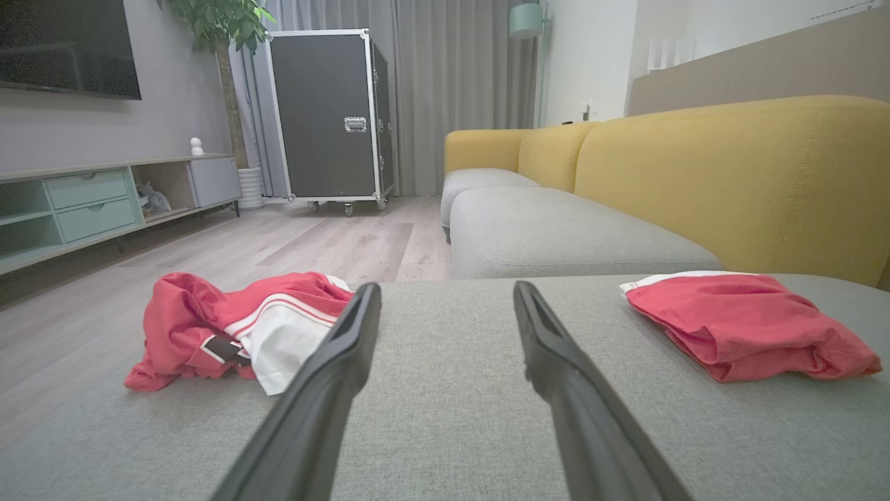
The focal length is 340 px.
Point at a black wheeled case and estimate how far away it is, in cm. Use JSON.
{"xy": [327, 111], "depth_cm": 248.0}
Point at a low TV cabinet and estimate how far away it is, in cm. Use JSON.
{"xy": [97, 202], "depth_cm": 159.0}
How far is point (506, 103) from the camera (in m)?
3.61
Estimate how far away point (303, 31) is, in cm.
230.1
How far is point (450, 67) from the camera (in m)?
3.47
